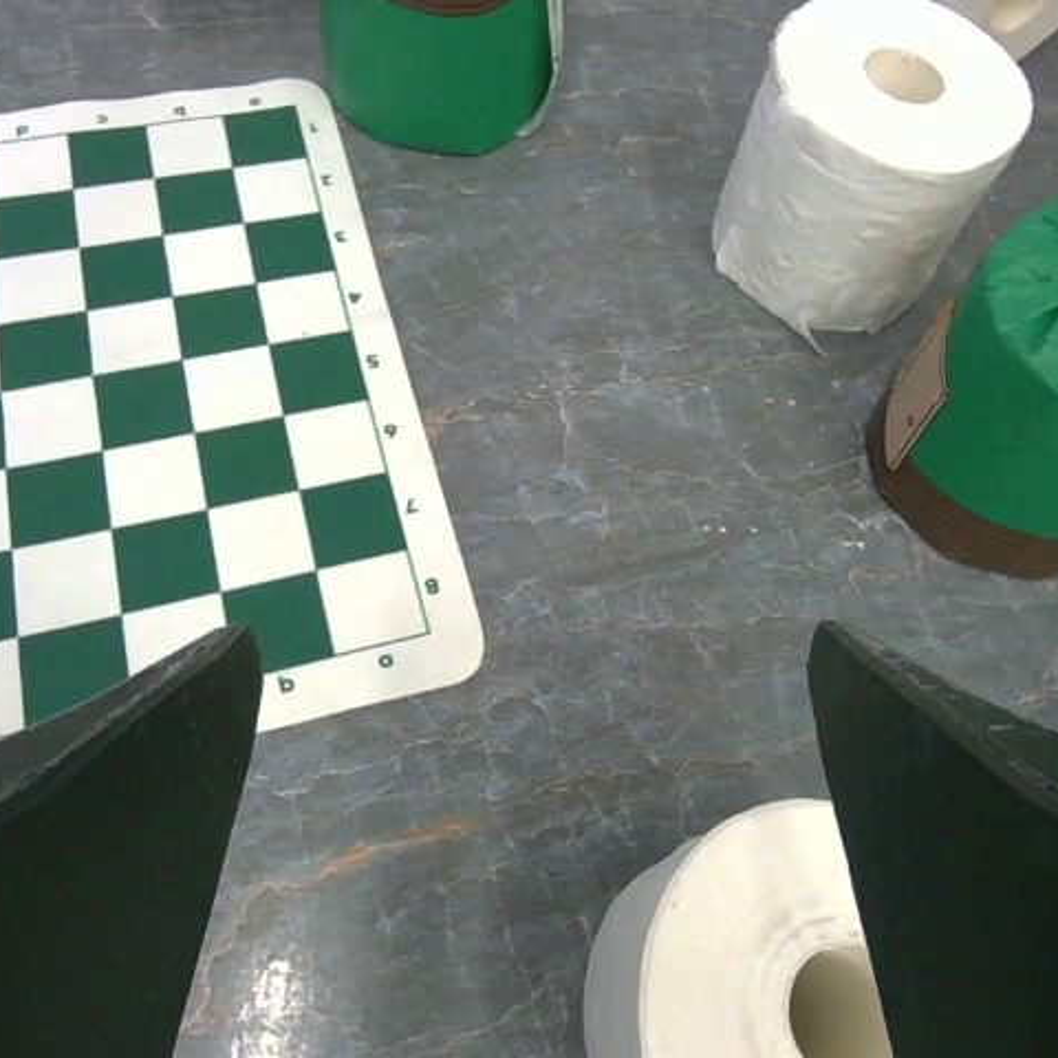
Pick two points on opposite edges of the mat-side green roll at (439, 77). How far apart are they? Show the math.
Actual size ≈ 11.0 cm
Edge pixels: (329, 77), (552, 77)
Size in pixels = 552 - 329 = 223 px
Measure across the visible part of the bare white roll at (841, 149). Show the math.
Actual size ≈ 10.6 cm
Edge pixels: (756, 93), (962, 229)
Size in pixels = √((962 - 756)² + (229 - 93)²) = 247 px
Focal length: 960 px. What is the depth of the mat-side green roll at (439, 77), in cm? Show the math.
Distance from the camera = focal length × actual size / size in pixels = 960 × 11.0 / 223 = 47.4 cm
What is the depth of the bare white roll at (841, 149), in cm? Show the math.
Distance from the camera = focal length × actual size / size in pixels = 960 × 10.6 / 247 = 41.2 cm
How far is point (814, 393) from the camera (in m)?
0.445
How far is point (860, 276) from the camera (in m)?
0.428
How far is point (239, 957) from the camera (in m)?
0.315
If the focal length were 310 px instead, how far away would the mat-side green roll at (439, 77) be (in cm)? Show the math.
Distance from the camera = focal length × actual size / size in pixels = 310 × 11.0 / 223 = 15.3 cm
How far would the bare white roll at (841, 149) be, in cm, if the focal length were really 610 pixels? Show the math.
Distance from the camera = focal length × actual size / size in pixels = 610 × 10.6 / 247 = 26.2 cm
